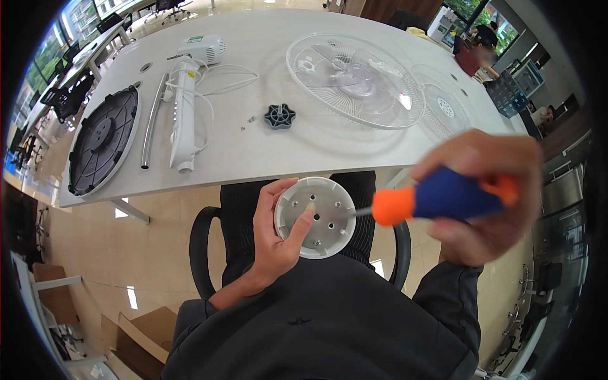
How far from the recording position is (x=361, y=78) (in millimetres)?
504

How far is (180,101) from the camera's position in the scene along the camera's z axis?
1.207ft

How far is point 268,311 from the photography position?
0.26 m

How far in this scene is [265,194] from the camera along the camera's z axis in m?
0.24

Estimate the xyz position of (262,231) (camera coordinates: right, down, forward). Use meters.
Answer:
(-0.048, 0.049, 0.230)

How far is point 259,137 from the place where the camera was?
1.436ft

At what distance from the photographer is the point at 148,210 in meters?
1.03

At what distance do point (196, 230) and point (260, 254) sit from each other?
316 millimetres

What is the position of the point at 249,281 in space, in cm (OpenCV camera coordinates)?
(-7.8, 13.3, 25.9)

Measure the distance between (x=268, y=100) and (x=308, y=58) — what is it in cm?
20.6

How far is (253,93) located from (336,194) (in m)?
0.40

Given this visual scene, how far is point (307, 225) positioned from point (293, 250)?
0.04 meters

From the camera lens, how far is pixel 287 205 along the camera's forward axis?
0.25 metres

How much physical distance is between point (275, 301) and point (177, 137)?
377 millimetres

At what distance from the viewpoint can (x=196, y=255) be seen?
17.01 inches

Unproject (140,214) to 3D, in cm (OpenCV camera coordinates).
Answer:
(-112.1, 16.2, 100.6)

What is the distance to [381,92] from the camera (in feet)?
1.78
